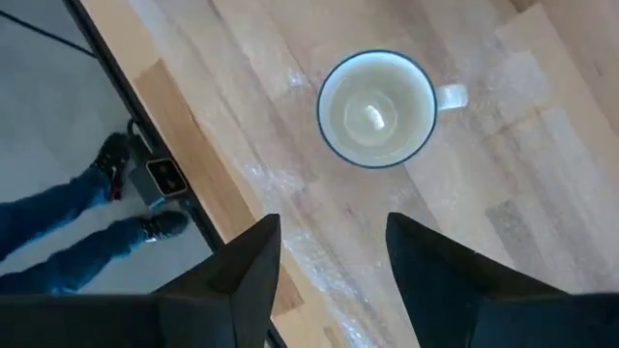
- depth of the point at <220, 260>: 70 mm.
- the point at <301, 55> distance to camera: 332 mm.
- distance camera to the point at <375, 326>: 354 mm.
